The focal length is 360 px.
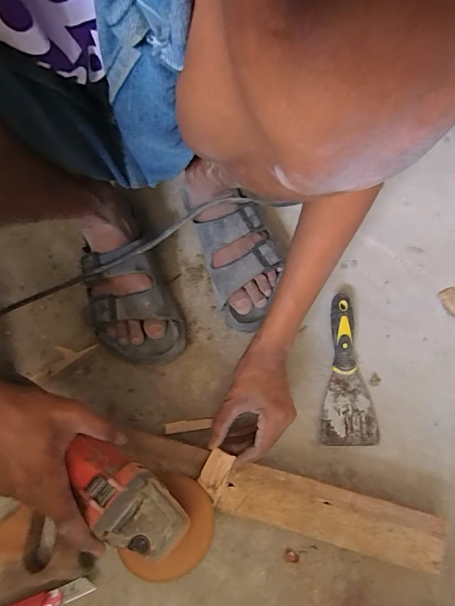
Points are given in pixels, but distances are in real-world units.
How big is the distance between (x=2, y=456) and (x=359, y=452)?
14.60 inches

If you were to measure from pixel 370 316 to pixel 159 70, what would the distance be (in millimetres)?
375

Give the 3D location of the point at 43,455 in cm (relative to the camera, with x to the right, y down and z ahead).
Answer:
(-15.4, 13.2, 30.2)

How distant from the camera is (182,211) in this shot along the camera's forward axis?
1.921 feet

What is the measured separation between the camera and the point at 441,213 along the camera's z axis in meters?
0.549

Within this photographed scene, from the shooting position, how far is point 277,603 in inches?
13.82

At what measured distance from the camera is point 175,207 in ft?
1.915

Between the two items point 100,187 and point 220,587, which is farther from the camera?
point 100,187

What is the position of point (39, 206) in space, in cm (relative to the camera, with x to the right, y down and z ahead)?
(-16.4, -8.0, 35.4)

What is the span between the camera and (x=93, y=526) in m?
0.287

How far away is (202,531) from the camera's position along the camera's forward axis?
1.114 ft

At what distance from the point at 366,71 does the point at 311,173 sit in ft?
0.136

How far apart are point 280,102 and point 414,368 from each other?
1.390 ft

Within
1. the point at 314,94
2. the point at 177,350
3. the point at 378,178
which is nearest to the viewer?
the point at 314,94

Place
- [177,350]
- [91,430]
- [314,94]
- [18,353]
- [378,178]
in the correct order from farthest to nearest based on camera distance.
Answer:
[18,353]
[177,350]
[91,430]
[378,178]
[314,94]

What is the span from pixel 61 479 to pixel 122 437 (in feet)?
0.231

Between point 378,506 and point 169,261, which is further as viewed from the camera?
point 169,261

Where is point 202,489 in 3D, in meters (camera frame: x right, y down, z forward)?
(-0.026, 0.204, 0.363)

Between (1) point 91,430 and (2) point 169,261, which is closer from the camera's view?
(1) point 91,430

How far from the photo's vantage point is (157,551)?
293 millimetres

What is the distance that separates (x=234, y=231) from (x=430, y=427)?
355 mm

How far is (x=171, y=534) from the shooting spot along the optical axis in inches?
11.75

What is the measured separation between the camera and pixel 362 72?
4.02 inches
